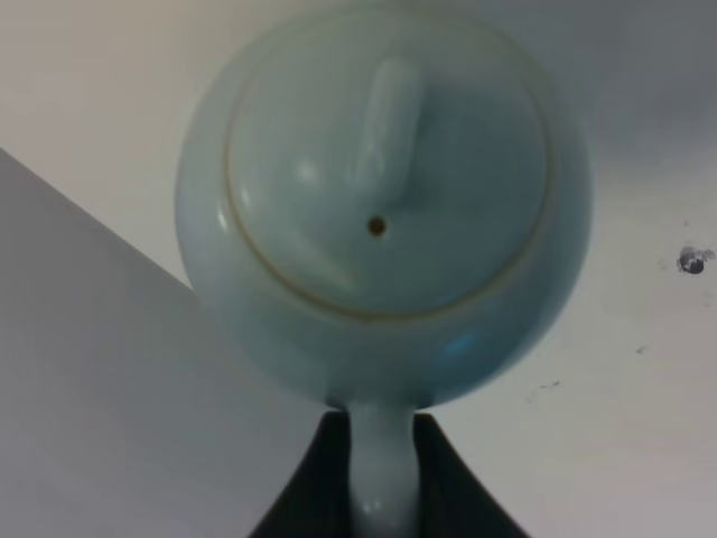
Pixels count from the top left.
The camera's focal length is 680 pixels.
- sensor-to-point (x=108, y=30) distance: 24.9 centimetres
- 3D distance between point (x=108, y=30) and point (x=202, y=457): 24.9 centimetres
- range to point (x=571, y=516): 36.1 centimetres
- depth of point (x=260, y=474): 40.3 centimetres
- which nearer point (x=151, y=178) vs point (x=202, y=457): Point (x=151, y=178)
